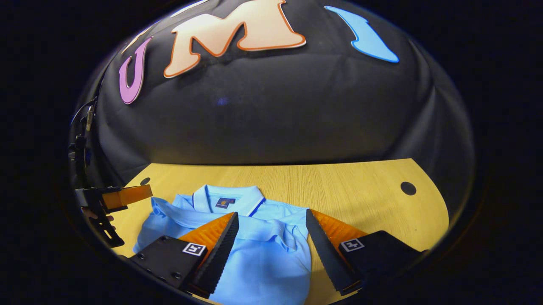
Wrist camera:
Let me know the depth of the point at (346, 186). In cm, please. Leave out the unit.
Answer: 26.8
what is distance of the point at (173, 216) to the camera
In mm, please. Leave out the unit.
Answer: 203
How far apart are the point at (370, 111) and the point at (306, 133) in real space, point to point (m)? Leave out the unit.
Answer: 0.193
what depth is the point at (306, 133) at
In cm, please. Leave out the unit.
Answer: 32.1
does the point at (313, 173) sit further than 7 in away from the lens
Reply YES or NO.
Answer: YES.
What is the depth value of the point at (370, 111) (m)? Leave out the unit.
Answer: 0.268
